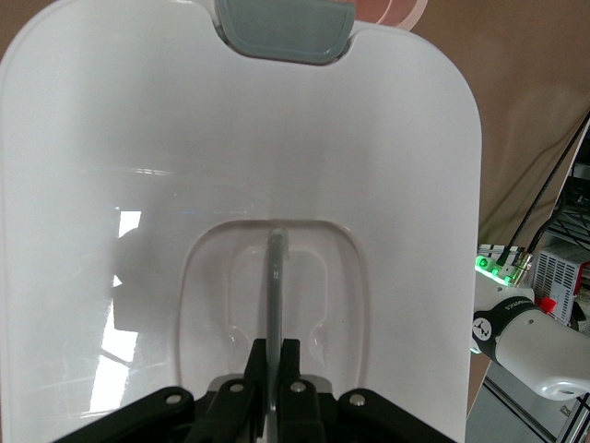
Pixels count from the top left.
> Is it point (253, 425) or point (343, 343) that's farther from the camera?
point (343, 343)
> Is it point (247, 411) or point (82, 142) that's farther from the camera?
point (82, 142)
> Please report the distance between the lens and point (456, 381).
203 millimetres
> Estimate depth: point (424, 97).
188 millimetres
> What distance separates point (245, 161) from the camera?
179 millimetres
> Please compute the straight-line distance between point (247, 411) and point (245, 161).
115 millimetres
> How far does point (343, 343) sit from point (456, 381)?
70 millimetres
